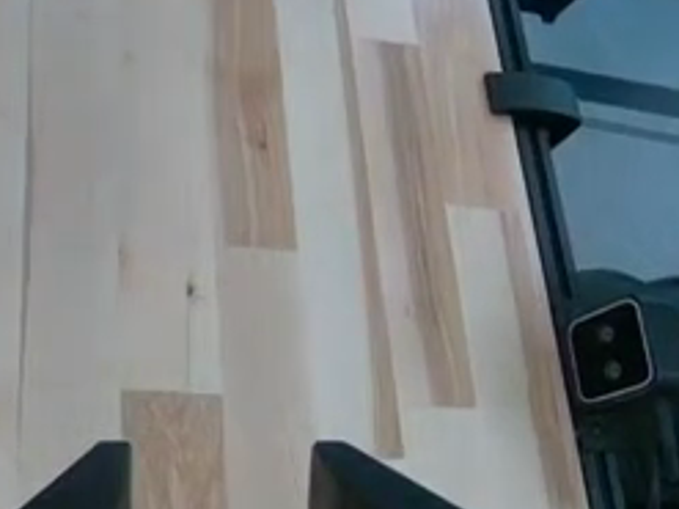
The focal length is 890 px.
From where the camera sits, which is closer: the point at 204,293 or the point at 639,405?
the point at 204,293

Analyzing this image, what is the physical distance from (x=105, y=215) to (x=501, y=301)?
0.700 ft

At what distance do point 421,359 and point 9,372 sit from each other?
0.203 meters

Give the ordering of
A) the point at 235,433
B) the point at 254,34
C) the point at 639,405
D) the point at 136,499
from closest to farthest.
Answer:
the point at 136,499 → the point at 235,433 → the point at 639,405 → the point at 254,34

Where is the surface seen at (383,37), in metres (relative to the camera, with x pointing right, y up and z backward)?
(0.022, 0.124, -0.541)

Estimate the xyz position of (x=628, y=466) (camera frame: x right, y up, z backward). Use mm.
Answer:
(138, -105, -466)

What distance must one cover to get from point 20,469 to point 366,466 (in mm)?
284

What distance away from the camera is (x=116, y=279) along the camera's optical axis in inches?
15.72

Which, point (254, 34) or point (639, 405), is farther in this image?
point (254, 34)

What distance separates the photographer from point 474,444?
44.8 cm

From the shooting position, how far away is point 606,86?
197.6 centimetres

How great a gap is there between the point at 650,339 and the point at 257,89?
0.228 meters

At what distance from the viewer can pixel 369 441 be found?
1.386ft

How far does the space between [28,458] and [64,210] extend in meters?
0.119

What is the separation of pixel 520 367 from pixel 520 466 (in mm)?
53

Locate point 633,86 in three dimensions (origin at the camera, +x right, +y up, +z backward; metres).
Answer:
(0.579, 0.335, -2.014)

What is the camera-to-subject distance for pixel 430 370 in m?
0.455

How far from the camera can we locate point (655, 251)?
6.017ft

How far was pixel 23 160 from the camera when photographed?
0.404 meters

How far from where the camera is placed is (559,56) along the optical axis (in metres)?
1.970

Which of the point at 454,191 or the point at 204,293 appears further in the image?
the point at 454,191

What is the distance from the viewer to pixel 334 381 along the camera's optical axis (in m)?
0.428

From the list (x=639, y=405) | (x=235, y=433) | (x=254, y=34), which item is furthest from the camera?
(x=254, y=34)
